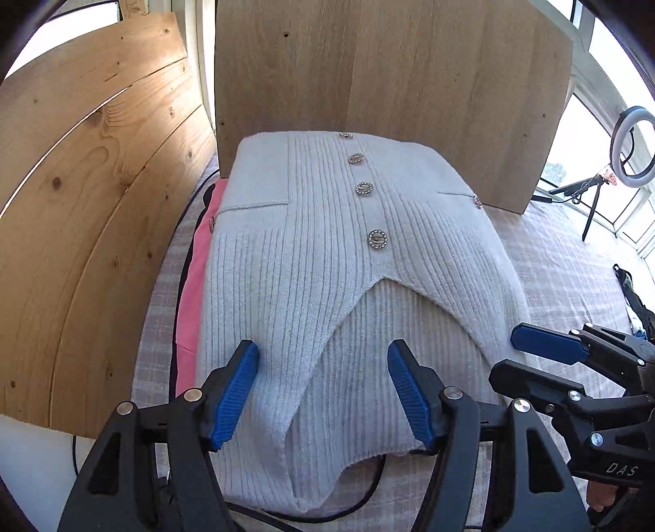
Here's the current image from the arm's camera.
Q: Say the depth of the folded white ribbed cardigan at [348, 262]. Report lengths in inches.
A: About 5 in from the camera.
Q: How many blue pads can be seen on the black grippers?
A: There are three blue pads.
Q: What's the depth to the point at [122, 174]? Report lengths in inches.
A: Its depth is about 7 in.
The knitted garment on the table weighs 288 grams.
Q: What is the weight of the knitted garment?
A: 288 grams
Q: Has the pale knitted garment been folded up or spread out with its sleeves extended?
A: Folded up
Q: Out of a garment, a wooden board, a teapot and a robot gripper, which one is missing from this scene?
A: Teapot
